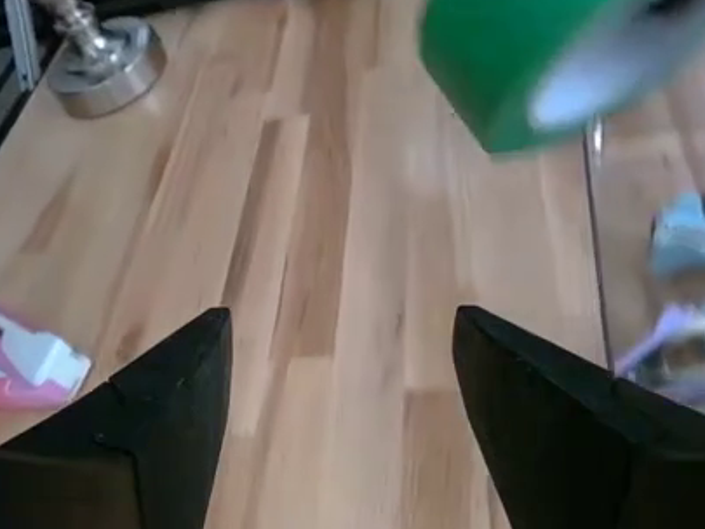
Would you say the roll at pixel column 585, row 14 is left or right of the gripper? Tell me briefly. To center on the roll at pixel column 585, row 14, the arm must translate right.
